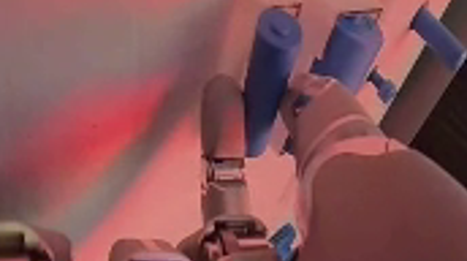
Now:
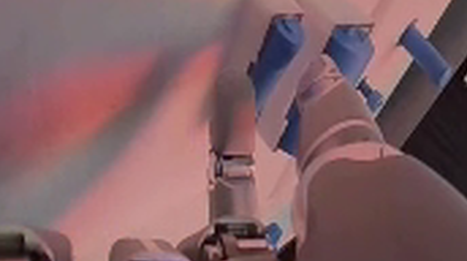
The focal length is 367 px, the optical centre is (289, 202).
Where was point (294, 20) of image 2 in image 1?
[290, 11]
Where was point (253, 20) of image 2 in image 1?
[245, 16]
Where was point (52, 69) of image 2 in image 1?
[23, 96]
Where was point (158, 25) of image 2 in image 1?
[140, 34]
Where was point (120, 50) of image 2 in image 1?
[99, 66]
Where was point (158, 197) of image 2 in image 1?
[161, 215]
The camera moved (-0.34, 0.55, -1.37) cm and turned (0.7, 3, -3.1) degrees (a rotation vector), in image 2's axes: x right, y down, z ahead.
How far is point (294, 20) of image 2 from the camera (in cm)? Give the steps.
Match in image 1: (290, 11)
Lens distortion: too large to triangulate
Estimated depth ≈ 12.7 cm
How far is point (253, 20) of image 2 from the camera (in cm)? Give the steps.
Match in image 1: (245, 16)
Lens distortion: too large to triangulate
Estimated depth ≈ 12.5 cm
